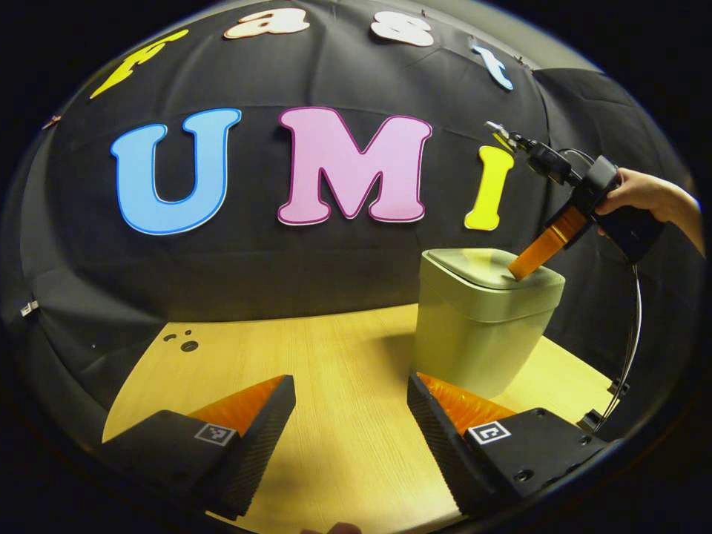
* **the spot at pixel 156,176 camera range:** 26 cm
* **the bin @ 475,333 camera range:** 24 cm
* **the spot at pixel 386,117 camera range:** 33 cm
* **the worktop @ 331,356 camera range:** 45 cm
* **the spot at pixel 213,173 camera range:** 30 cm
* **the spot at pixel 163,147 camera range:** 25 cm
